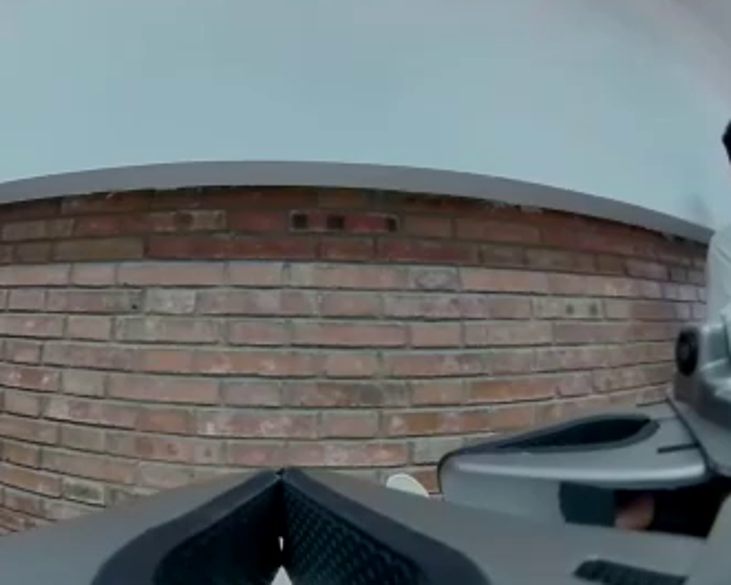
Question: Is point column 343, row 358 nearer the camera than point column 573, row 400 is? Yes or no?
Answer: Yes.

Question: How far does the camera sit from point column 365, row 115?
Answer: Roughly 58.8 cm from the viewpoint.

Question: Would you say point column 405, row 396 lies more than 27 cm from where the camera is? Yes or no?
Answer: Yes.

Question: What's the length of the vector from point column 266, row 305 to point column 405, row 396?
Answer: About 32.8 cm apart.

Question: Camera-to-point column 138, row 383 range?
Answer: About 53.1 cm.

Question: how far away is point column 138, row 383 from point column 365, row 115
Answer: Roughly 67.2 cm.

Question: How far back from the lens is point column 266, row 305?
Answer: 62.4 cm.

Question: Let me know the depth of point column 215, row 243.
Answer: 62.6 cm or so.

